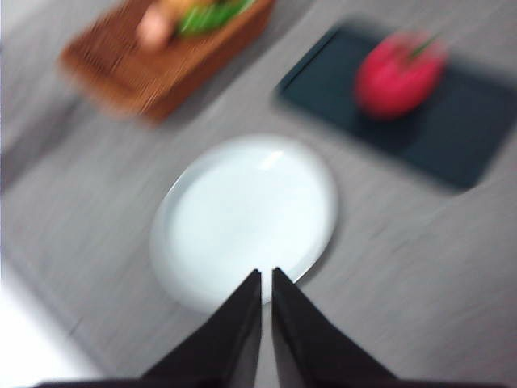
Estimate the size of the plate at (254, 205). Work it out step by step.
Real size ≈ 22.1 cm
Edges: (171, 295), (313, 153)
Size in pixels = √((313 - 171)² + (295 - 153)²) = 201 px
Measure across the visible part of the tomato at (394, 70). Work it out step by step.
Real size ≈ 7.8 cm
Edges: (373, 49), (424, 100)
Size in pixels = √((424 - 373)² + (100 - 49)²) = 72 px
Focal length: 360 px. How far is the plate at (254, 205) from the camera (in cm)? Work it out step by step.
Depth = focal length · real size / size in pixels = 360 · 22.1 / 201 = 39.6 cm
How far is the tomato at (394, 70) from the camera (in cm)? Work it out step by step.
Depth = focal length · real size / size in pixels = 360 · 7.8 / 72 = 39.0 cm
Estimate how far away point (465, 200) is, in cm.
36.9
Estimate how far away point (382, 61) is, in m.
0.386
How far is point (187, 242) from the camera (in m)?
0.391
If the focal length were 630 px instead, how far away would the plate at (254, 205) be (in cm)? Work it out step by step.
Depth = focal length · real size / size in pixels = 630 · 22.1 / 201 = 69.3 cm
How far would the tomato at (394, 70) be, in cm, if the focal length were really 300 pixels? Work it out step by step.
Depth = focal length · real size / size in pixels = 300 · 7.8 / 72 = 32.5 cm
